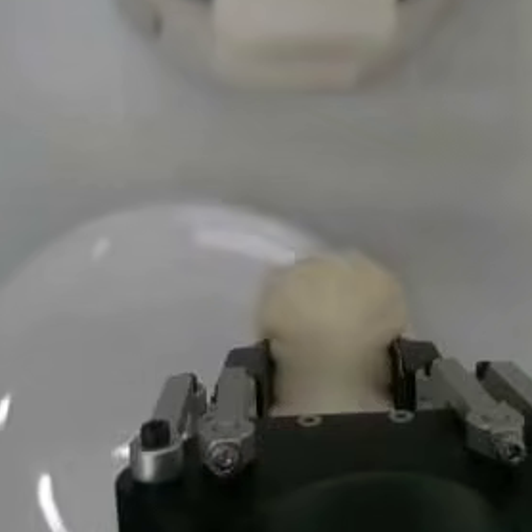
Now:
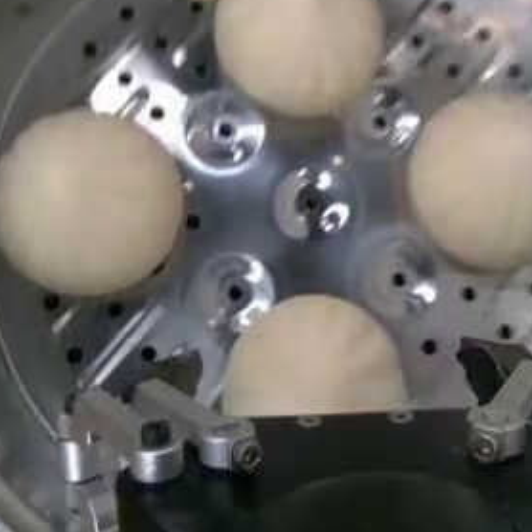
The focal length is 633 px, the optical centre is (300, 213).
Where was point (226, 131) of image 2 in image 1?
out of view
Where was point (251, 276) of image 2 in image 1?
out of view
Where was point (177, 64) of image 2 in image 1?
out of view
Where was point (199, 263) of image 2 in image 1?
out of view
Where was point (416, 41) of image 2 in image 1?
out of view
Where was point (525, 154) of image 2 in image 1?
out of view
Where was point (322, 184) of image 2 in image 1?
out of view
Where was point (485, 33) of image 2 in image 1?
out of view
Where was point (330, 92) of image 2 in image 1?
out of view
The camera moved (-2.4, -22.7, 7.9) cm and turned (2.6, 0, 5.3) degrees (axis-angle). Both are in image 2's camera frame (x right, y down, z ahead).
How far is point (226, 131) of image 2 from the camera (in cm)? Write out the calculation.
Match in image 1: out of view, so can't triangulate
Depth ≈ 28.8 cm
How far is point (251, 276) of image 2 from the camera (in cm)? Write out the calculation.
Match in image 1: out of view, so can't triangulate
Depth ≈ 27.5 cm
